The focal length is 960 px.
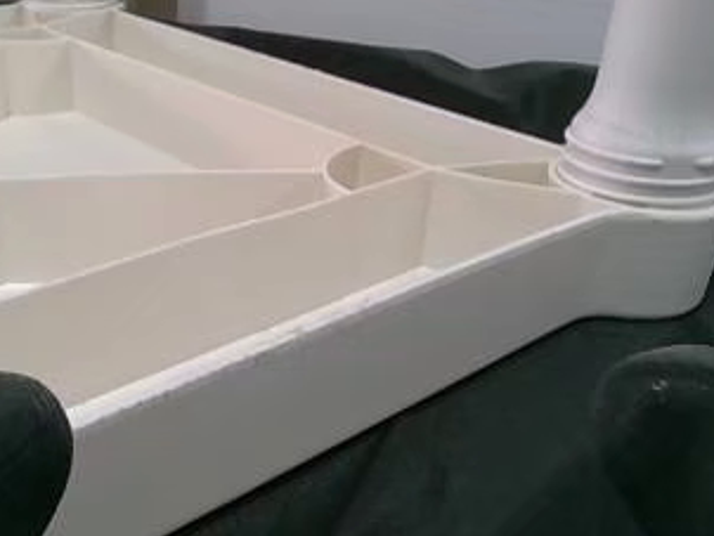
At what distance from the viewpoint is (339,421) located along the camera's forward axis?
0.672ft

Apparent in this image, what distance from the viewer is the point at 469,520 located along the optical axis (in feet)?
0.620

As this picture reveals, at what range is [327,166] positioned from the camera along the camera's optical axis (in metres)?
0.304

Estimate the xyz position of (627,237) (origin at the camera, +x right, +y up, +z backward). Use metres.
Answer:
(0.073, 0.008, -0.269)

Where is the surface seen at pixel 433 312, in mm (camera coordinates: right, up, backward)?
(17, -10, -215)

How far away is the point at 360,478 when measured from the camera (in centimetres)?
19.8

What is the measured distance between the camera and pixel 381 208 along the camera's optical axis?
0.270 metres

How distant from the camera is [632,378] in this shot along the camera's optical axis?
0.097 m

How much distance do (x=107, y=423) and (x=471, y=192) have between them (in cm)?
15.6

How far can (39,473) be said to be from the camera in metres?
0.088

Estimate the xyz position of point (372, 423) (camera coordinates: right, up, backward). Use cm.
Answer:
(0.3, -3.5, -21.5)

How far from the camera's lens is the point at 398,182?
27.4 cm

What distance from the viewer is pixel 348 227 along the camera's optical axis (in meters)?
0.260
